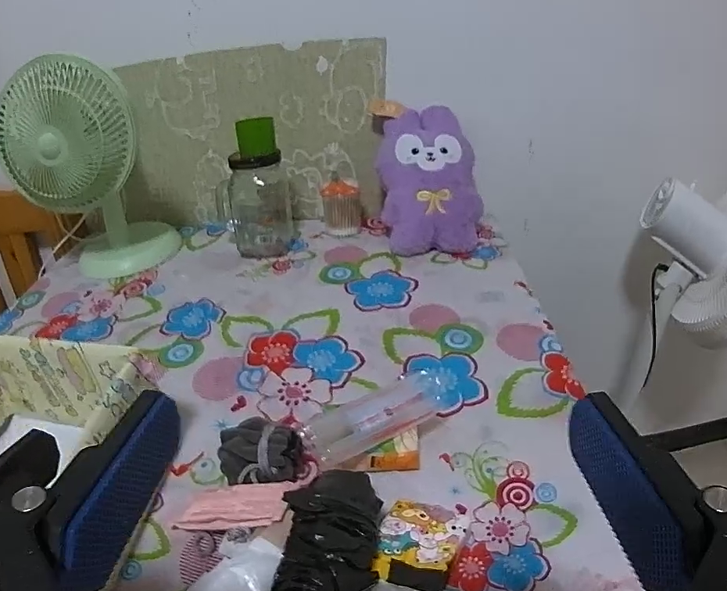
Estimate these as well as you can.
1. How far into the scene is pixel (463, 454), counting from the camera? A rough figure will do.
About 34 cm from the camera.
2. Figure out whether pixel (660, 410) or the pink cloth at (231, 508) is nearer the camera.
the pink cloth at (231, 508)
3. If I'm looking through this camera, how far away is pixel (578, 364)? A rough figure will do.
About 92 cm.
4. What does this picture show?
A robot gripper's view of a cloth-covered surface holding a fan, a glass jar, a plush toy and various small items.
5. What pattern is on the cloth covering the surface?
Colorful flowers, leaves and circles
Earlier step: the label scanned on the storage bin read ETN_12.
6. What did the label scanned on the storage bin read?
ETN_12
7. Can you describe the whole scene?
A surface covered with a brightly patterned cloth stands against a pale wall, with a fan, a glass jar, a small container and a plush toy toward the back. Nearer the camera lie a clear plastic cylinder, a dark bundle, a black plastic bundle, a pink folded item and a colorful packet, with an open box at the left. Two dark gripper fingers with blue pads reach in from the sides, and a white device stands at the right.
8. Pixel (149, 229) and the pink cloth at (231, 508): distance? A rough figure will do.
Somewhere around 56 cm.
